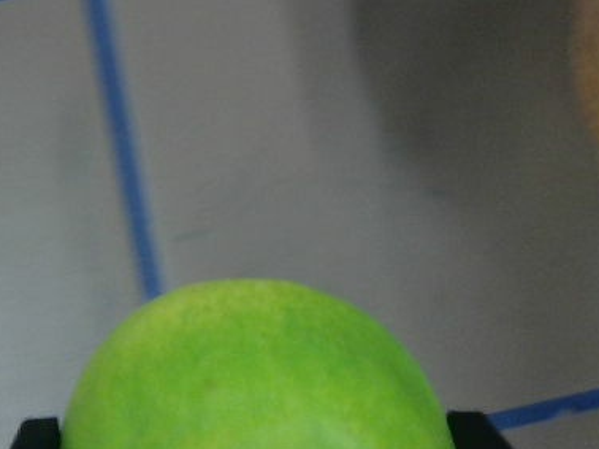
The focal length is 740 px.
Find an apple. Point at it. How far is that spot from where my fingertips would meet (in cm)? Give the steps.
Where the fingertips would meet: at (249, 443), depth ≈ 16.0 cm
Apple: at (249, 418), depth ≈ 13.5 cm
Forward = object depth − fingertip depth = 13.5 − 16.0 = -2.5 cm
Right of the fingertips ≈ -0.2 cm
Down from the fingertips ≈ -1.4 cm
Straight-line distance = √(forward² + right² + down²) = √((-2.5)² + (-0.2)² + (-1.4)²) = 2.9 cm
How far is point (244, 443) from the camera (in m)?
0.133
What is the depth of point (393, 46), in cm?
30.6
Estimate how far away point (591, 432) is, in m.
0.346
